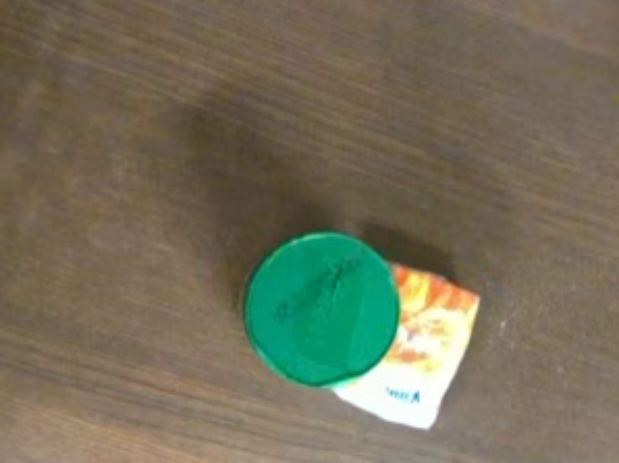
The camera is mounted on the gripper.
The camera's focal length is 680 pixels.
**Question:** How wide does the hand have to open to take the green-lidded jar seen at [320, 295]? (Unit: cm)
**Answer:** About 6.5 centimeters.

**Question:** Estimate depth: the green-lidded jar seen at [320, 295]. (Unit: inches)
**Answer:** 11.3 inches or so.

